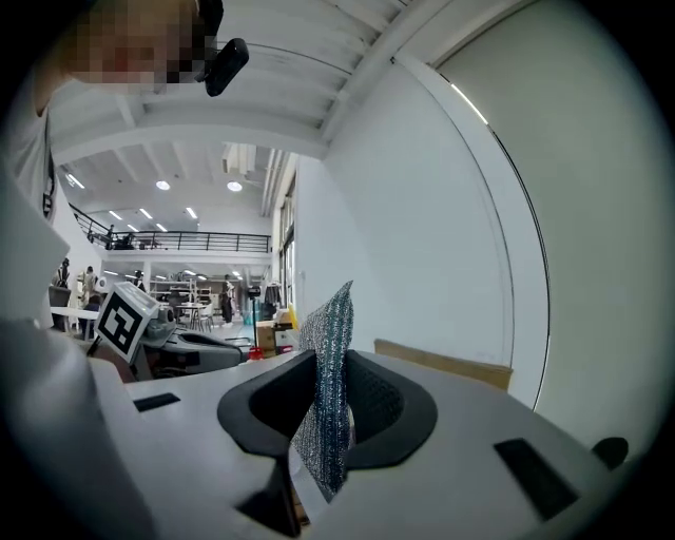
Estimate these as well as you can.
Which object lies further away from the lens, point (250, 231) or point (236, 154)? Answer: point (250, 231)
Which object lies further away from the lens, point (352, 151) or point (216, 178)? Answer: point (216, 178)
Which object lies further away from the lens, point (402, 179) or point (470, 165)? Answer: point (402, 179)
Depth reading at point (409, 199)? Answer: about 63.9 centimeters
Estimate the distance that separates point (352, 151) and point (236, 154). Answer: about 454.1 centimeters
